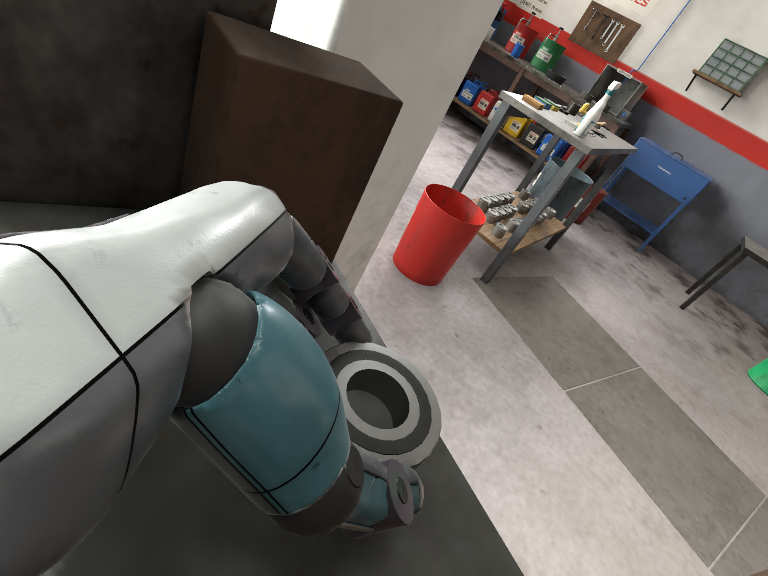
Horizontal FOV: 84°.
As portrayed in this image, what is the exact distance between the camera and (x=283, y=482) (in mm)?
105

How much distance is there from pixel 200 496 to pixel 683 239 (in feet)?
18.07

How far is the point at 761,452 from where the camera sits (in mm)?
2398

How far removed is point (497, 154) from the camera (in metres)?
4.90

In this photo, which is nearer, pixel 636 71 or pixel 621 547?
pixel 621 547

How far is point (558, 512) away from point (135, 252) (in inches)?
69.01

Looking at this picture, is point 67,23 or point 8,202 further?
point 8,202

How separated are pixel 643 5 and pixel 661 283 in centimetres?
284.1

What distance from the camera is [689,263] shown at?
456.6cm

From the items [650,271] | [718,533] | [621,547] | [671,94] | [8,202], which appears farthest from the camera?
[671,94]

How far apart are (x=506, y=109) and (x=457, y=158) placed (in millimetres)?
1984

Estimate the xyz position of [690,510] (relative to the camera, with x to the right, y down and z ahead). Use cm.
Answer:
(129.4, 94.0, 178.6)

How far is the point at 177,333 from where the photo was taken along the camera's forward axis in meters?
0.08

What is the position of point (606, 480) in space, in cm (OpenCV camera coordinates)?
(90.1, 77.9, 171.2)

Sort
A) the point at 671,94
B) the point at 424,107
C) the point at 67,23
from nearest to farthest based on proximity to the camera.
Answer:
the point at 67,23
the point at 424,107
the point at 671,94

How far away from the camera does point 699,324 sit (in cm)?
352.9

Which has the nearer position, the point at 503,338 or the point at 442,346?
the point at 442,346

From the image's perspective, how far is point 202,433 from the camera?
0.311ft

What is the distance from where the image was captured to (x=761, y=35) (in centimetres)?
381.7

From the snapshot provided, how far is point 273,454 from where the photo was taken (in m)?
0.10

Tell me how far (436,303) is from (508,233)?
2.666 feet

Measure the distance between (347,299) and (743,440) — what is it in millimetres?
3136

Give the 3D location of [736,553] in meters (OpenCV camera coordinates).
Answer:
(1.427, 1.074, 1.711)
